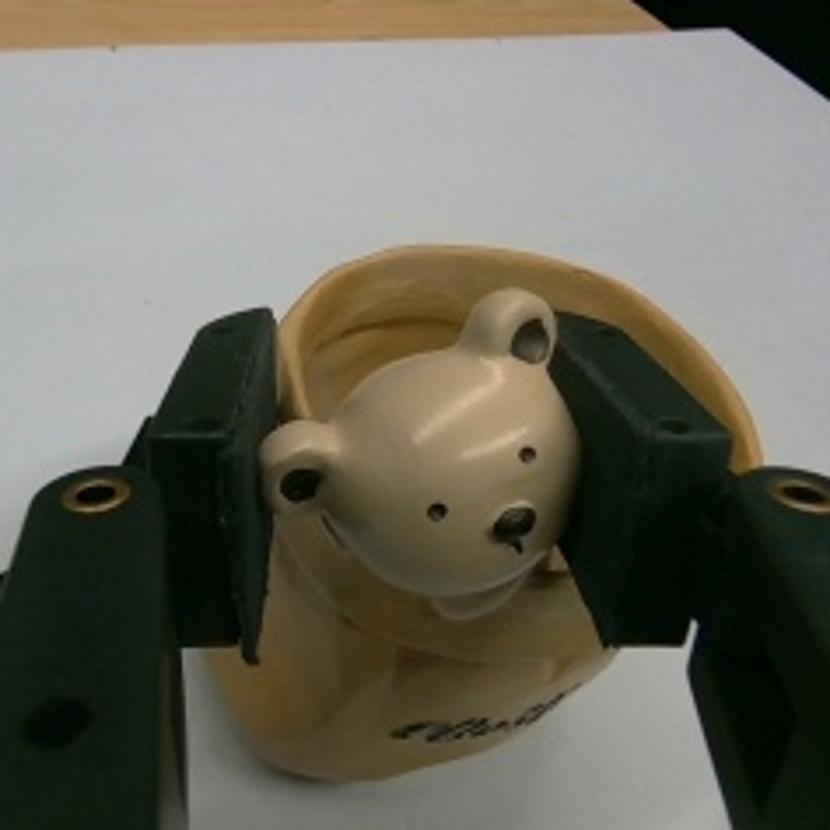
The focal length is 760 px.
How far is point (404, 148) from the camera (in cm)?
30.4
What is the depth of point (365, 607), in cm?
9.5
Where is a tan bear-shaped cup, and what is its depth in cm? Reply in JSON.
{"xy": [429, 632], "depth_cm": 9.5}
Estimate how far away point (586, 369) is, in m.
0.087
